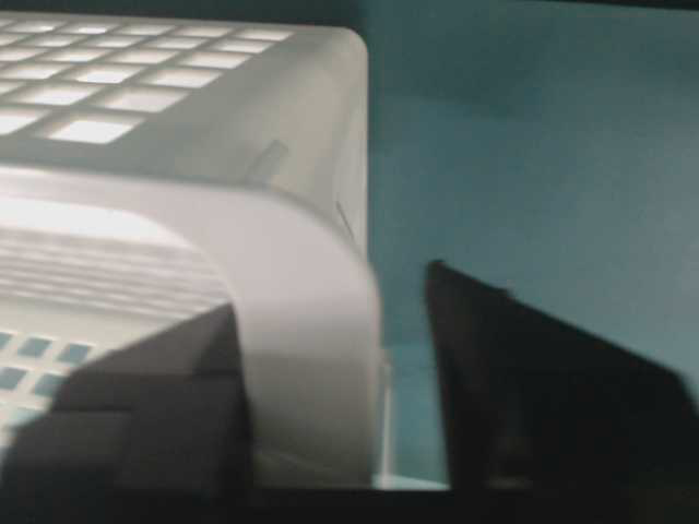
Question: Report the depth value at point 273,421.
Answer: 10.6 cm

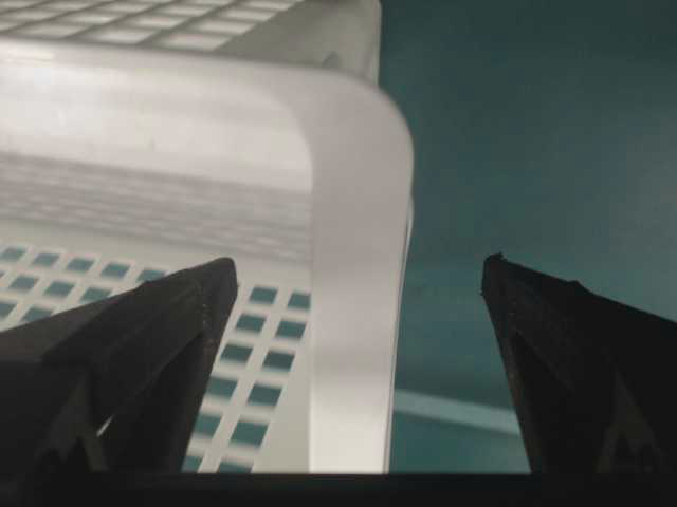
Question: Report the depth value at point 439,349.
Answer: 28.7 cm

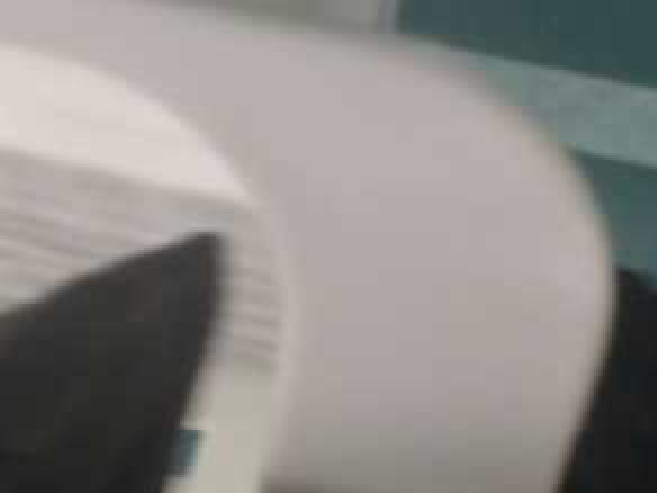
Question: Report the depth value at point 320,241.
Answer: 8.4 cm

